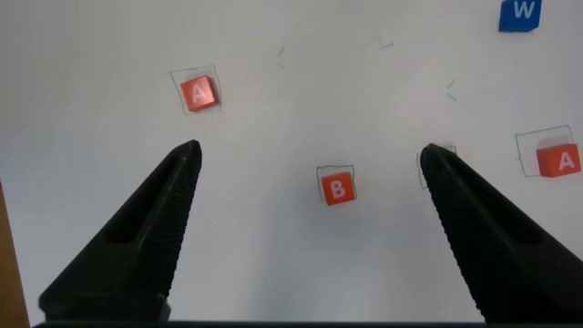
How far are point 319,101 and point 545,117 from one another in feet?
0.788

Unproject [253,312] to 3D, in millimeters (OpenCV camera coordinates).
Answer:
(-36, 169, 332)

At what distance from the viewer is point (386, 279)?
1.067ft

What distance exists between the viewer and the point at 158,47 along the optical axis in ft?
1.042

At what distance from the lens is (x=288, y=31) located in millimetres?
312

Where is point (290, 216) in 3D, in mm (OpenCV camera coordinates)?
(5, 59, 325)

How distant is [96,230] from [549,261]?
38.8 cm

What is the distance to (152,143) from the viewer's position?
32.5 cm

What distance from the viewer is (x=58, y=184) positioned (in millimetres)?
331

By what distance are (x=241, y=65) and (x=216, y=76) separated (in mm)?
30

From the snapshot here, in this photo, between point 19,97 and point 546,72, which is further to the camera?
point 19,97

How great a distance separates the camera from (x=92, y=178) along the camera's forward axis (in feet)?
1.081

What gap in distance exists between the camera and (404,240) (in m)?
0.322

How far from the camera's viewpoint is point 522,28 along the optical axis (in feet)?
0.967

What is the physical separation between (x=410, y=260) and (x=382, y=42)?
23.8cm

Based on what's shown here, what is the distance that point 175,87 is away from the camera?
1.049 ft

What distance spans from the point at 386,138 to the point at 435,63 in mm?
94

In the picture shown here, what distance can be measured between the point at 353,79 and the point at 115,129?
10.53 inches

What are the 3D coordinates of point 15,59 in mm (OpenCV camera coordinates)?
(-300, -115, 324)

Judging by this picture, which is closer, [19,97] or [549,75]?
[549,75]
